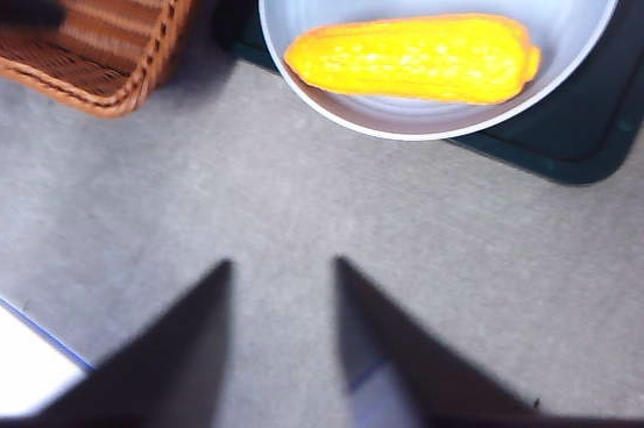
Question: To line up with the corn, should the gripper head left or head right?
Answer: Right

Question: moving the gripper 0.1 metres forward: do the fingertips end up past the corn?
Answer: No

